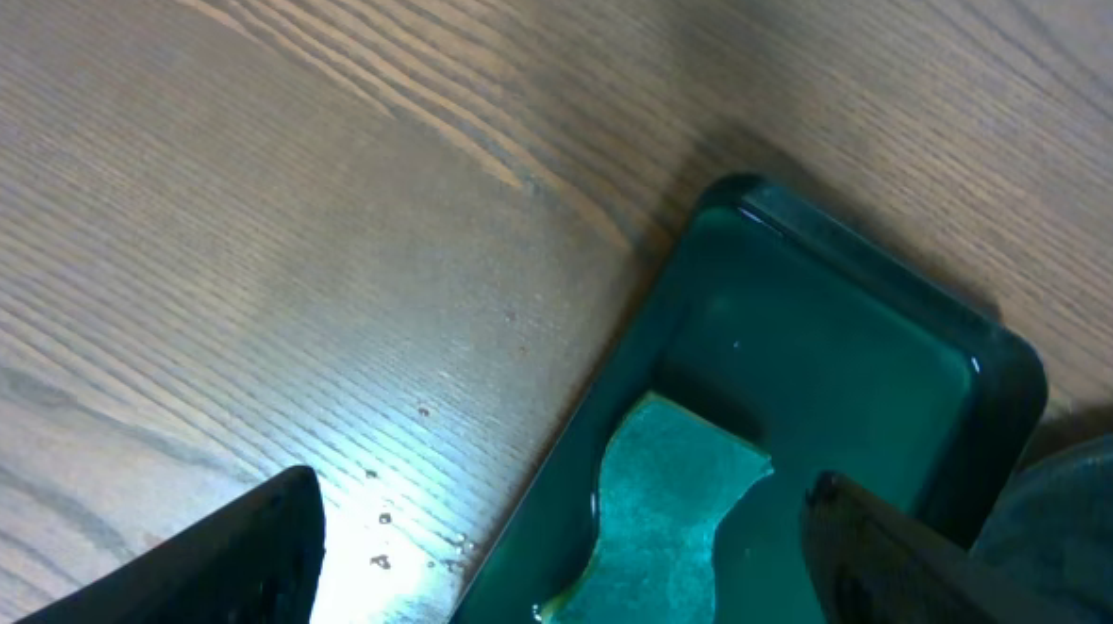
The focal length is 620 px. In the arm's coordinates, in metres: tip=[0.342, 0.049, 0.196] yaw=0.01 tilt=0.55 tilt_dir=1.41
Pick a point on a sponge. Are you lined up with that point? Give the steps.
Sponge: at (680, 472)
Going straight down, the gripper lands at: (519, 389)
Error right in the image ≈ 0.071 m
Error up in the image ≈ -0.035 m
Image right, in the arm's axes = (cos(yaw), sin(yaw)) = (cos(0.01), sin(0.01)) = (1.000, 0.010)
Image up, in the arm's axes = (-sin(yaw), cos(yaw)) = (-0.010, 1.000)
Move = error right * image right + error up * image up = 0.071 * (1.000, 0.010) + (-0.035) * (-0.010, 1.000) = (0.071, -0.034) m
Goal = tip + move = (0.342, 0.049) + (0.071, -0.034) = (0.413, 0.015) m
Length of the move = sqrt(0.071^2 + (-0.034)^2) = 0.079 m
Lined up (within 0.02 m)? 0.079 >= 0.02, so no
